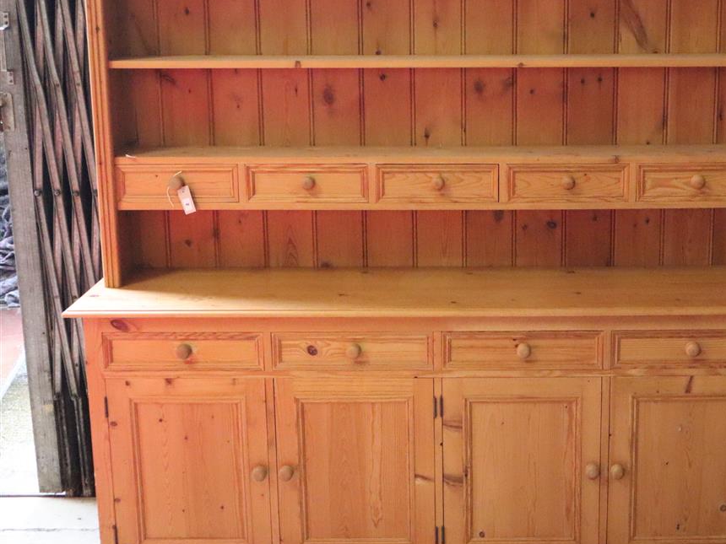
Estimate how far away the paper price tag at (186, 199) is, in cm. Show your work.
Opposite edges: (181, 186), (191, 214)
True size ≈ 7.9 cm
Size in pixels = sqrt((191 - 181)^2 + (214 - 186)^2) = 30 px
Focal length ≈ 1000 px
Depth = focal length * true size / size in pixels = 1000 * 7.9 / 30 = 263.3 cm
